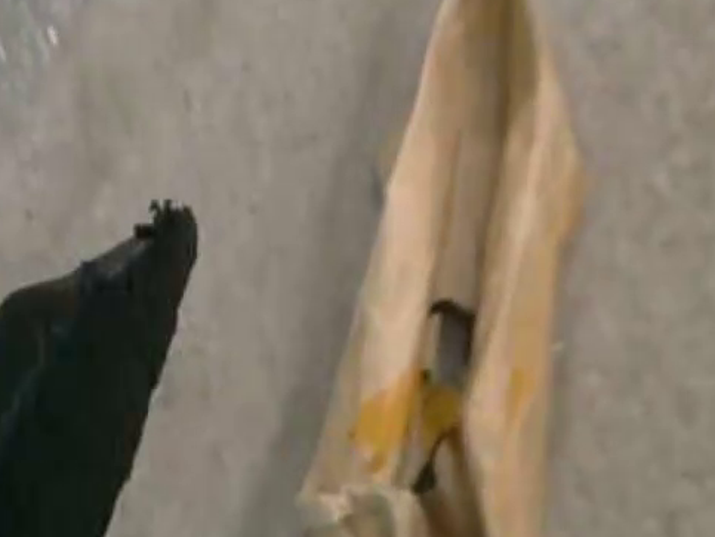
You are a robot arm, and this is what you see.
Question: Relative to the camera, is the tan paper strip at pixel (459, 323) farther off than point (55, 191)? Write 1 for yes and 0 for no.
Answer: 0

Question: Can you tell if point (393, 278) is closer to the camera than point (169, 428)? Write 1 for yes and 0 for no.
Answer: 1

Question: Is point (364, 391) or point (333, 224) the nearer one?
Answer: Out of point (364, 391) and point (333, 224), closest to the camera is point (364, 391).

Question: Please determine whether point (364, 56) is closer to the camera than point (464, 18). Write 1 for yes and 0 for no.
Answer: 0

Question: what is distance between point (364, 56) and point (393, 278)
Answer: A string stretched from point (364, 56) to point (393, 278) would measure 10.4cm.

